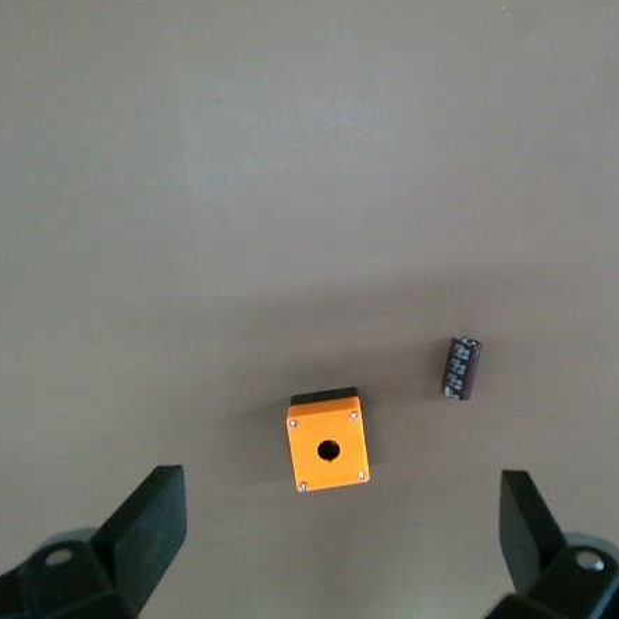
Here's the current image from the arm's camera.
Q: If we only count the gripper's forward direction, how far is the orange cube at (326, 441) from the fingertips? I need it in cm. No need to be exact.
A: 35
Q: What lateral correction lines the TCP up with the orange cube at (326, 441)? I need it in cm. No need to be exact. Use signs: + is right.
A: -4
